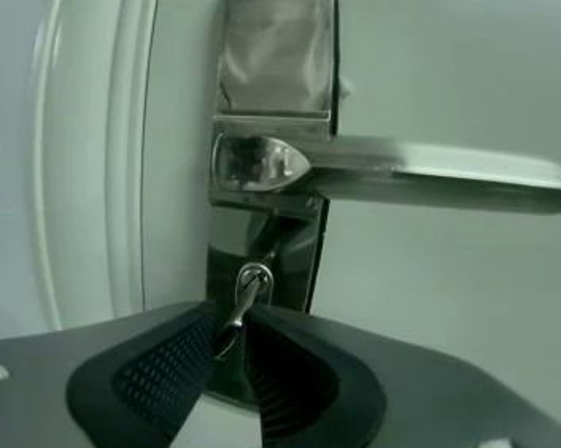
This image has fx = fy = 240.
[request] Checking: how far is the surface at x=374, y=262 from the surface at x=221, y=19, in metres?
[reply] Around 0.17 metres.
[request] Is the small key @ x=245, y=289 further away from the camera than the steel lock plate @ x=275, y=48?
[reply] Yes.
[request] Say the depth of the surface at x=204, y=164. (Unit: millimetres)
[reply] Around 138 millimetres.
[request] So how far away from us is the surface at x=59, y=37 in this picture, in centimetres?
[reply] Around 10 centimetres.
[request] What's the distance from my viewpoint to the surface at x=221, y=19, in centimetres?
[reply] Around 11 centimetres.
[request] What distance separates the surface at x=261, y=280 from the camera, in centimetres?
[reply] Around 14 centimetres.
